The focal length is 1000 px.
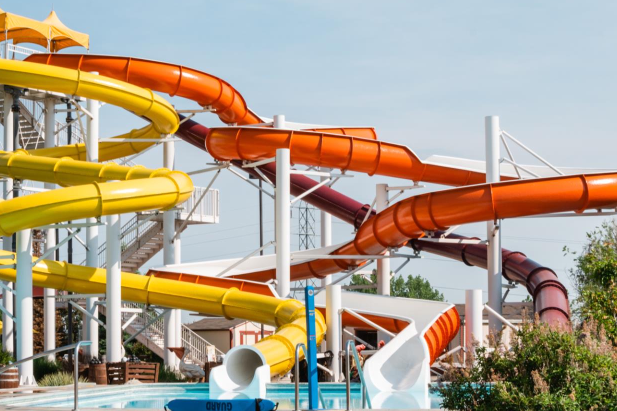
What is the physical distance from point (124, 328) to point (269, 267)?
592 centimetres

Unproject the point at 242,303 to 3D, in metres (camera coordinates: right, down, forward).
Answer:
(-1.51, 2.25, 22.84)

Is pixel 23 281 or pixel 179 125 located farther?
pixel 179 125

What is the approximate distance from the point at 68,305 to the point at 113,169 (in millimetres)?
13719

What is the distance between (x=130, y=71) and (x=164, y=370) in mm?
7638

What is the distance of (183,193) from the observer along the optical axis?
21867 millimetres

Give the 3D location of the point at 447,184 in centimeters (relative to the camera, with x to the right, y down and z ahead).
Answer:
(389, -58, 2827)

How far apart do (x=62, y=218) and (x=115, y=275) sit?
9.62 ft

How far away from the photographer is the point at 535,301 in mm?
25698

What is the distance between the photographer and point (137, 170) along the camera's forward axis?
70.5ft

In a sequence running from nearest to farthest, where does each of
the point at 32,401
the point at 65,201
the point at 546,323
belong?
the point at 546,323 → the point at 32,401 → the point at 65,201

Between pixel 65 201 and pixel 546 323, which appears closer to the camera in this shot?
pixel 546 323

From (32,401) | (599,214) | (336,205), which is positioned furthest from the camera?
(336,205)

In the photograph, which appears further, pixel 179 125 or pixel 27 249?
pixel 179 125

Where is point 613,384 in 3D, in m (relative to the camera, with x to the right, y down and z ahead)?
(2.49, 1.46, 8.19)

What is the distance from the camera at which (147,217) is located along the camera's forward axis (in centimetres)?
3225

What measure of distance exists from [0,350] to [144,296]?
4.08 metres

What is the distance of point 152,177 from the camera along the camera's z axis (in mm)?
21363

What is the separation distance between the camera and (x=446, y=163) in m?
27.3

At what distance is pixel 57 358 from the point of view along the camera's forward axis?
27.4 m

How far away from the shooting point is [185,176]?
73.1 feet

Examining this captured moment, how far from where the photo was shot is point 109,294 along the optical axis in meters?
22.5

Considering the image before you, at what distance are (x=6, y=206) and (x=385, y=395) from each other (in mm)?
8451
